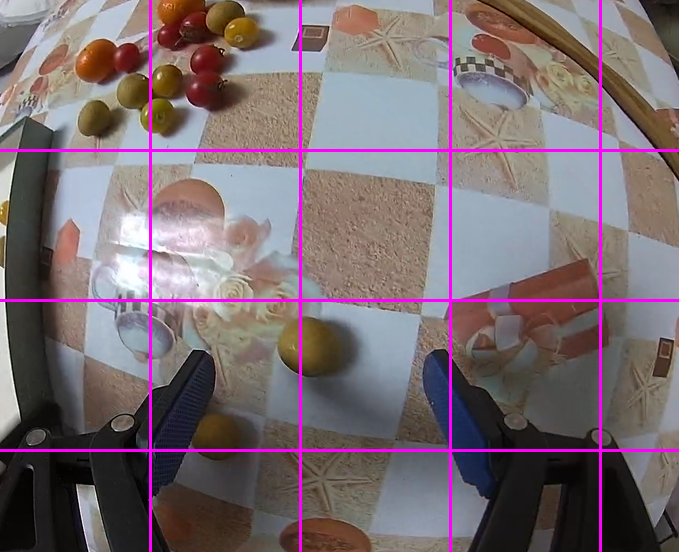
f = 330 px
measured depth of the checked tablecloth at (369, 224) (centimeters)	15.8
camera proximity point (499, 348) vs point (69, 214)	point (499, 348)
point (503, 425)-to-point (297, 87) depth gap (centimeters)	9.2
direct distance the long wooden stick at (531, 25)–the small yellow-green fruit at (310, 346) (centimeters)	24.9
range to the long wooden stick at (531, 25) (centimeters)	15.0
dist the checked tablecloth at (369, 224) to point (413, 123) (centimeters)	6.1
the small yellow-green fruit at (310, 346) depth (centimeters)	13.8
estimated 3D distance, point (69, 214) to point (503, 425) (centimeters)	26.9
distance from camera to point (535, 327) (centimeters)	14.7
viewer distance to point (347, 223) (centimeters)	15.9
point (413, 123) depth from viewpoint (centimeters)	15.9
